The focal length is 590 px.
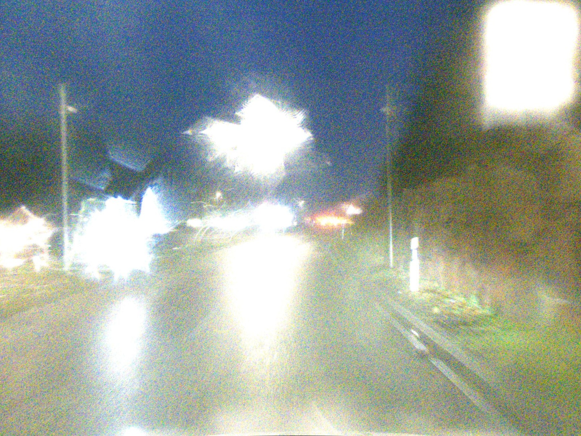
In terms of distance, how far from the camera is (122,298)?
1124 cm

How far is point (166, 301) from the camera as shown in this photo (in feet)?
36.3

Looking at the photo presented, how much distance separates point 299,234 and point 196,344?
151 ft

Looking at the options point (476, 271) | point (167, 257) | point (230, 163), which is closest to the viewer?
point (476, 271)

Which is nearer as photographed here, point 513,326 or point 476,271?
point 513,326

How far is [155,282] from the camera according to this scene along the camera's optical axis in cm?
1428

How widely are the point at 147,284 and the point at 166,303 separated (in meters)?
3.29

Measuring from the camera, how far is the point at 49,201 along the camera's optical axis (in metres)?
56.7

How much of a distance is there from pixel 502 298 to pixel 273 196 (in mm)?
45604

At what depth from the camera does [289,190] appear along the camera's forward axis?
5341 centimetres

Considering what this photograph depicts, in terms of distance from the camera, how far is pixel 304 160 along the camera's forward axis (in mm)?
53291

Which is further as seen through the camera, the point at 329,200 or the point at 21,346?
the point at 329,200

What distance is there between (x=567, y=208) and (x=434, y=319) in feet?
8.81

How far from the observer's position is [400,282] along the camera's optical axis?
13029mm

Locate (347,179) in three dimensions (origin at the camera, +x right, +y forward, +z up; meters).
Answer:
(5.18, 53.07, 3.35)

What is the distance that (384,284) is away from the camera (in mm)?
12827

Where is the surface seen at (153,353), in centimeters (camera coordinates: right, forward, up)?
(-162, 693, -152)

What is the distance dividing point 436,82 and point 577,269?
275 centimetres

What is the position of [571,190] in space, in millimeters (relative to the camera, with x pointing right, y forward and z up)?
(3095, 6429, 292)

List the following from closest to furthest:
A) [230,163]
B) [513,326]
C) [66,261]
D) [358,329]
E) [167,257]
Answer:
[513,326]
[358,329]
[66,261]
[167,257]
[230,163]

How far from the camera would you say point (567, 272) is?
20.8 feet

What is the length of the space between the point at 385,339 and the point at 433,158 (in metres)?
19.2
